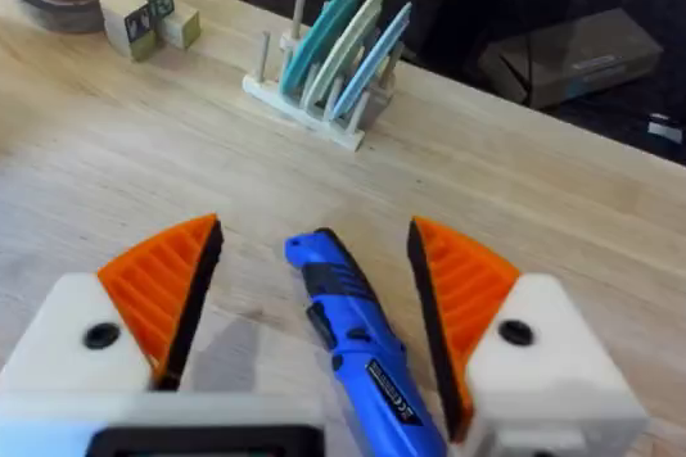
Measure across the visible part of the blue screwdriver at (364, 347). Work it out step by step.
Actual size ≈ 5.1 cm
Opposite edges: (331, 362), (396, 335)
Apparent size = √((396 − 331)² + (362 − 335)²) = 70 px
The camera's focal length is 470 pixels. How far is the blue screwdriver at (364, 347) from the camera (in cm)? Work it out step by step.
Distance from the camera = focal length × actual size ÷ apparent size = 470 × 5.1 ÷ 70 = 34.2 cm
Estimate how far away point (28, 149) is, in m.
0.41
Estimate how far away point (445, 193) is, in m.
0.44
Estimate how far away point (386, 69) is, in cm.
45.0
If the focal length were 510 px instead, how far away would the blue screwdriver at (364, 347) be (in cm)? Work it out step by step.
Distance from the camera = focal length × actual size ÷ apparent size = 510 × 5.1 ÷ 70 = 37.2 cm
